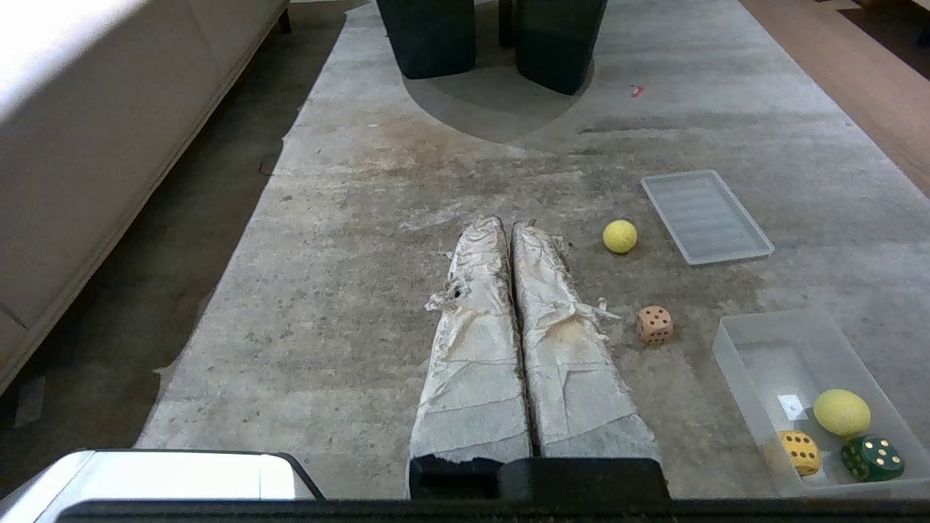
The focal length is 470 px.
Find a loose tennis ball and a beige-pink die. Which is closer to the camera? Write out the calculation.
Loose tennis ball: pixel (619, 235), depth ≈ 92.9 cm
Beige-pink die: pixel (654, 324), depth ≈ 79.5 cm
Compare the depths: 79.5 < 92.9
Answer: beige-pink die
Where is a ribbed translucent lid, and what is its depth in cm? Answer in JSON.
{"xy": [705, 216], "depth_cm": 101.8}
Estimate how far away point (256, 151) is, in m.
1.278
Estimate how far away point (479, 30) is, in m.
1.702
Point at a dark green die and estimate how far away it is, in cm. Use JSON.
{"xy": [872, 457], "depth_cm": 63.2}
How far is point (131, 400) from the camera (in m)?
0.801
